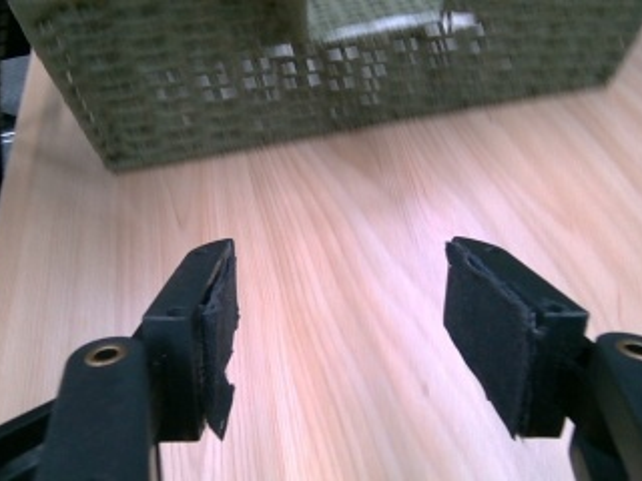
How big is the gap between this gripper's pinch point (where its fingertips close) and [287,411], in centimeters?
12.3

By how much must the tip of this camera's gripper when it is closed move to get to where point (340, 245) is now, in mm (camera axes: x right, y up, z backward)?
(7, 6, -150)

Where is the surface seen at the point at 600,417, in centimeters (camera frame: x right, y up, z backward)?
(4.0, -2.5, -6.3)

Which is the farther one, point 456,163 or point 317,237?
point 456,163

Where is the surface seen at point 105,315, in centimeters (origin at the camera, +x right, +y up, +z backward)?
(-12.1, -4.2, -23.8)

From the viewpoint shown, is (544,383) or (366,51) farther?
(366,51)

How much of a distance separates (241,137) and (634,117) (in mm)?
281

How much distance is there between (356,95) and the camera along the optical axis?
294 mm

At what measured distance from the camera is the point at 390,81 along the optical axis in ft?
0.957

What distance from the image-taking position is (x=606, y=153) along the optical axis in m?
0.300

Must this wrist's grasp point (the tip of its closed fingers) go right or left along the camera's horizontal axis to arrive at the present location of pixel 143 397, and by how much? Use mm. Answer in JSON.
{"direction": "left", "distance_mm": 28}

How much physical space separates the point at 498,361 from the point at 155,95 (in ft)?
0.825

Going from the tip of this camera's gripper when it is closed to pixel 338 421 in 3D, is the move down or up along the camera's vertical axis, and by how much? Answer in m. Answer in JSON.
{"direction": "down", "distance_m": 0.077}

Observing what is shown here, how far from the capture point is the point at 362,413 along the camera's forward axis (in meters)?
0.207

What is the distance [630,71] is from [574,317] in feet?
1.237

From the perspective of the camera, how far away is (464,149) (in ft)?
1.000

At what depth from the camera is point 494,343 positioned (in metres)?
0.080

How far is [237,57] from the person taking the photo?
0.835 ft

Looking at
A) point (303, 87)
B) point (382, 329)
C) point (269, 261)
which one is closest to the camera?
point (382, 329)

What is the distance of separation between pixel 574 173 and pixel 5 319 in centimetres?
36.0

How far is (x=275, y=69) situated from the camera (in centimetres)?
26.6

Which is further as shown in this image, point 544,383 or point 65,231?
point 65,231

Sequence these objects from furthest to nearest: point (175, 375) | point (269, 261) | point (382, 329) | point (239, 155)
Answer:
point (239, 155) → point (269, 261) → point (382, 329) → point (175, 375)

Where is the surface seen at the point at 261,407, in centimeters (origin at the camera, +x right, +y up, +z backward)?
(-2.9, -8.1, -21.0)

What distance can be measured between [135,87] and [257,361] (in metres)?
0.176

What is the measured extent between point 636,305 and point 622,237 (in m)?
0.045

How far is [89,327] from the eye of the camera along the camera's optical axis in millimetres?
234
